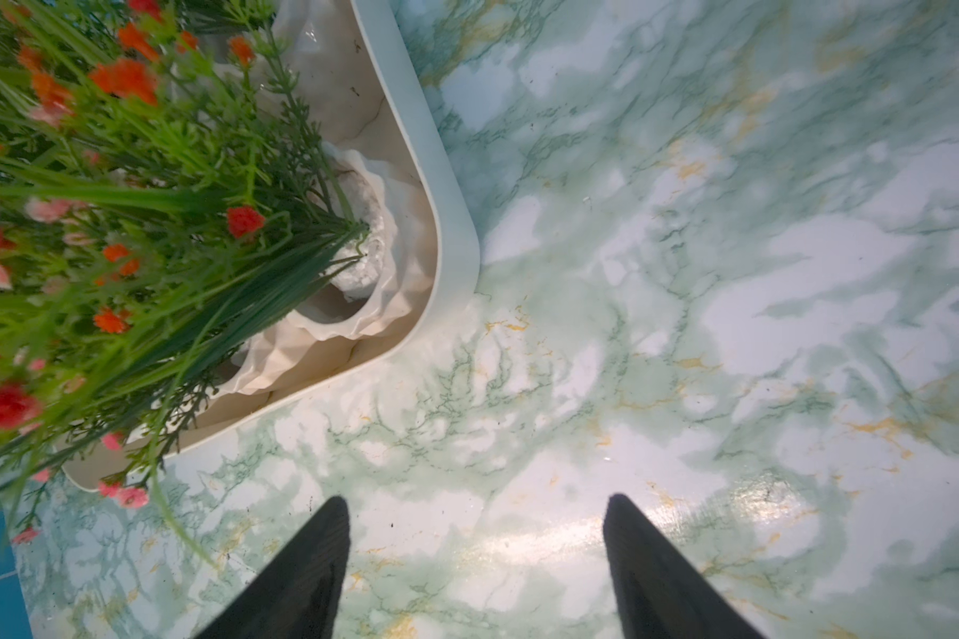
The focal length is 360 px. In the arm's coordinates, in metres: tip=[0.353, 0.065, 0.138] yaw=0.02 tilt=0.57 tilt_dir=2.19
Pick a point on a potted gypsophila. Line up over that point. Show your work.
Potted gypsophila: at (144, 218)
Going straight down, the gripper lands at: (541, 402)
Gap right in the picture ≈ -0.097 m
Gap up in the picture ≈ 0.076 m
Picture right, in the arm's axes = (cos(yaw), sin(yaw)) = (cos(0.02), sin(0.02)) = (1.000, 0.020)
Picture up, in the arm's axes = (-sin(yaw), cos(yaw)) = (-0.020, 1.000)
Move = gap right × picture right + gap up × picture up = -0.097 × (1.000, 0.020) + 0.076 × (-0.020, 1.000) = (-0.099, 0.074) m
Goal = tip + move = (0.353, 0.065) + (-0.099, 0.074) = (0.254, 0.139) m
Length of the move = √((-0.099)² + 0.074²) = 0.124 m
Lined up before the move (within 0.02 m)? 0.124 ≥ 0.02, so no
